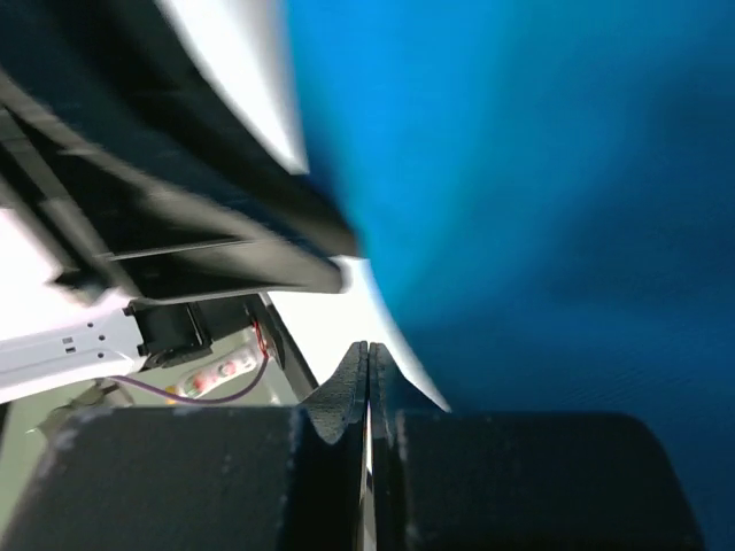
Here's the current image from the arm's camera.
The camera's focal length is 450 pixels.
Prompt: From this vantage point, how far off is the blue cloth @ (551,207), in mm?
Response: 97

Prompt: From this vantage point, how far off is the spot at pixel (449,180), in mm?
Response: 123

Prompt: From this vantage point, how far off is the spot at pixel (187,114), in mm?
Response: 143

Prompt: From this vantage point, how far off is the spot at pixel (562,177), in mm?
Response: 92

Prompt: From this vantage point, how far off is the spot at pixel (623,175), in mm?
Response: 82

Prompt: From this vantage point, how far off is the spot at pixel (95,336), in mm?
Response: 447

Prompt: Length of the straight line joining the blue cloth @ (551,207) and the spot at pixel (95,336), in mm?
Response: 481

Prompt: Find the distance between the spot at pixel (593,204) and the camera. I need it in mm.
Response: 89

